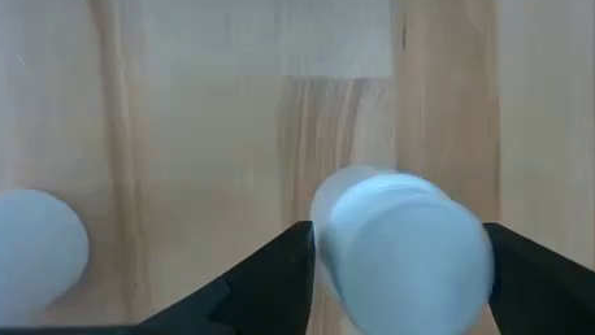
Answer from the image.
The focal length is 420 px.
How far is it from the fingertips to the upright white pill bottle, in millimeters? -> 21
